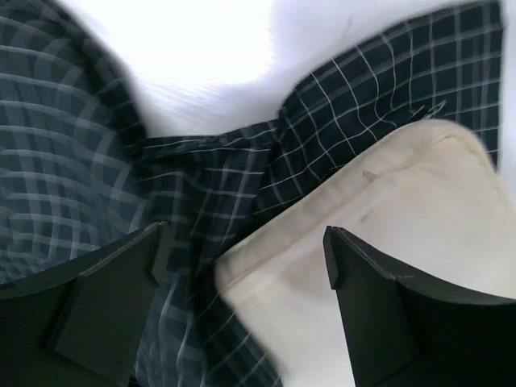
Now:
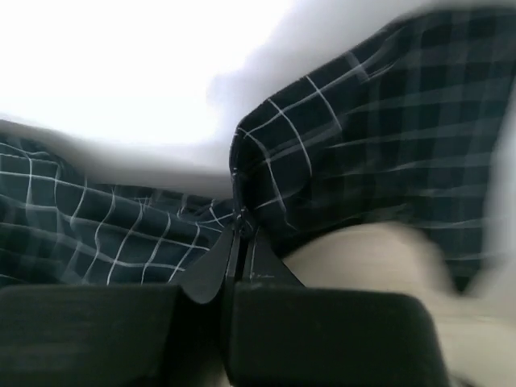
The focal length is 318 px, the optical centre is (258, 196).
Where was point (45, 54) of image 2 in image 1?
out of view
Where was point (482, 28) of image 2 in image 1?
out of view
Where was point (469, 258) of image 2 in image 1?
out of view
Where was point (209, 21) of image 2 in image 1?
out of view
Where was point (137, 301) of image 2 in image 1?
on the gripper
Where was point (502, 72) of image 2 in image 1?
out of view
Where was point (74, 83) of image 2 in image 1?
out of view
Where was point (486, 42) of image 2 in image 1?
out of view
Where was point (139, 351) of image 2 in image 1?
on the gripper
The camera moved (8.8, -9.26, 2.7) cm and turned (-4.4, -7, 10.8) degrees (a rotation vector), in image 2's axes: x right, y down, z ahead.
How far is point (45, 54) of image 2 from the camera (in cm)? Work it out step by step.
Same point in image 1: out of view, so can't triangulate
Depth by eye: about 15.2 cm
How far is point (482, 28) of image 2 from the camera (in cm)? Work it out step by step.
Same point in image 1: out of view, so can't triangulate
Depth by eye: about 13.2 cm
